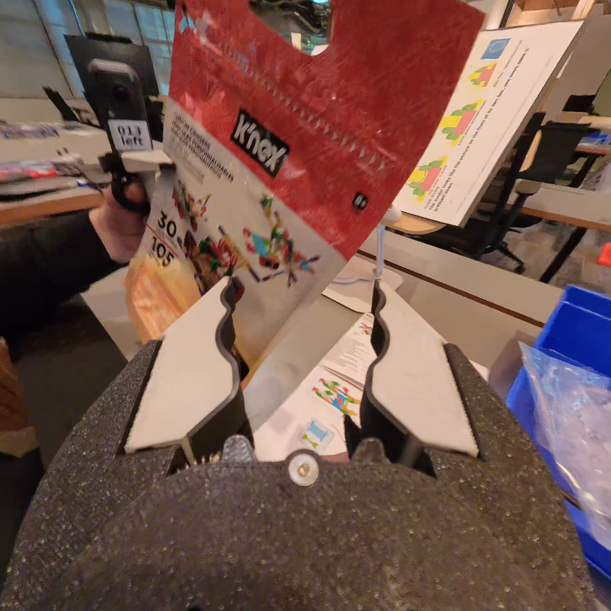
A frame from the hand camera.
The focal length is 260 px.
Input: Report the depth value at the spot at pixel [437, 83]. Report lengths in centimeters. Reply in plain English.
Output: The spot at pixel [437, 83] sits about 10.1cm away.
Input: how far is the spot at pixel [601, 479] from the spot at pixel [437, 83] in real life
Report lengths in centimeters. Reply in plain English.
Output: roughly 31.3cm
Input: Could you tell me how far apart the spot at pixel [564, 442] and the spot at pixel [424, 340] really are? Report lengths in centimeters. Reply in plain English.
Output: About 25.5cm.
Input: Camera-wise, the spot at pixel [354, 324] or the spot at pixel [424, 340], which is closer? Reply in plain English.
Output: The spot at pixel [424, 340] is closest.
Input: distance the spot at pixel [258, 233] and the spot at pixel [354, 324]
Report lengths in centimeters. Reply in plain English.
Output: Roughly 28.7cm.
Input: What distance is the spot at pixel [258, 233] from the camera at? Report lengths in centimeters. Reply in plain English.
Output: I'd say 16.9cm.
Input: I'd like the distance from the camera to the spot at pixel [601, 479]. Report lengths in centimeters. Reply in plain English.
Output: It's roughly 20.7cm from the lens.
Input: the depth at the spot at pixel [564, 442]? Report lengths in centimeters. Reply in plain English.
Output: Looks like 22.6cm.
